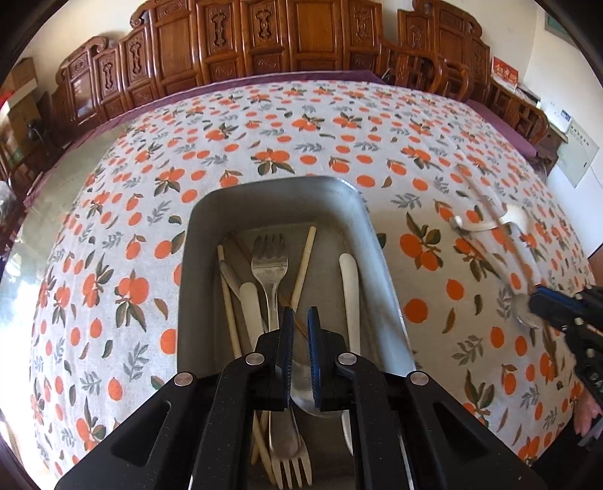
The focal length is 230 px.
How far apart are the spot at column 182, row 343 and the spot at column 264, row 351 in real space, point to point? I need it in centimeters.
=> Approximately 5.6 centimetres
Depth of the spot at column 264, row 351 from the viewer? I need it in centimeters.
=> Approximately 8.7 centimetres
How much is the distance from the spot at column 128, row 398 to the spot at column 388, row 434? I need it in centimeters.
=> Approximately 20.0 centimetres
Distance from camera to the spot at column 182, row 343: does it exceed 5 centimetres?
=> Yes
Estimate how far from the lens the spot at column 486, row 191 is. I need it in centimeters.
=> Approximately 25.1 centimetres
Estimate the real-world distance between the spot at column 486, row 191 and the spot at column 292, row 98. I need it in centimeters.
=> Approximately 38.9 centimetres
